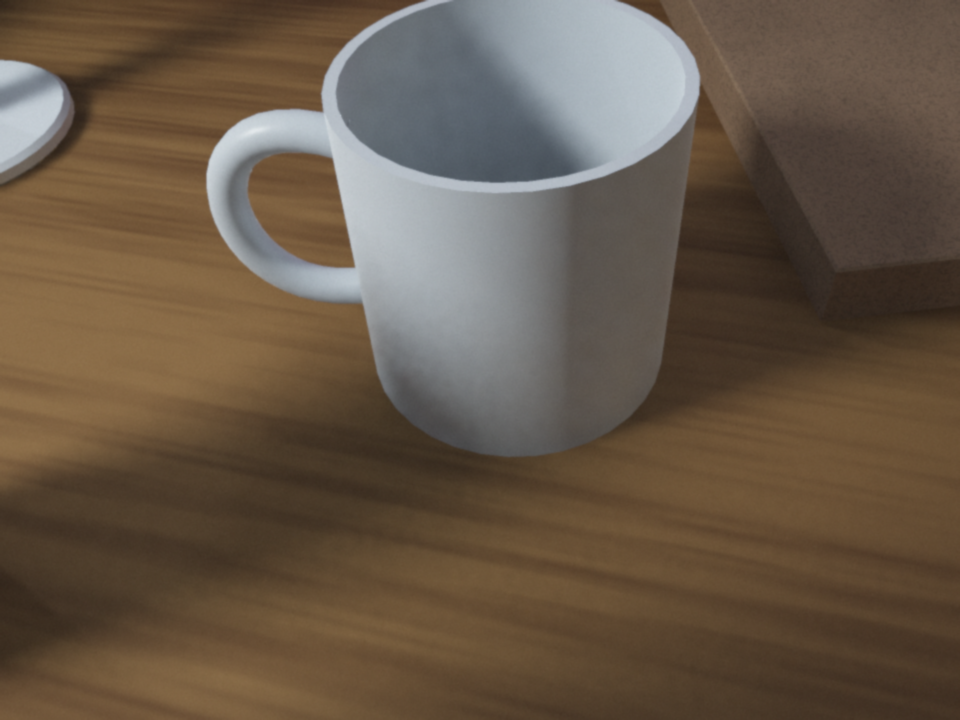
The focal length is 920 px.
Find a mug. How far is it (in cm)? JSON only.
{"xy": [484, 265], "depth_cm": 18.9}
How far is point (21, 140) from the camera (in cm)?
33.3
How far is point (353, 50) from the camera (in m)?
0.212
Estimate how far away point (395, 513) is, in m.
0.228
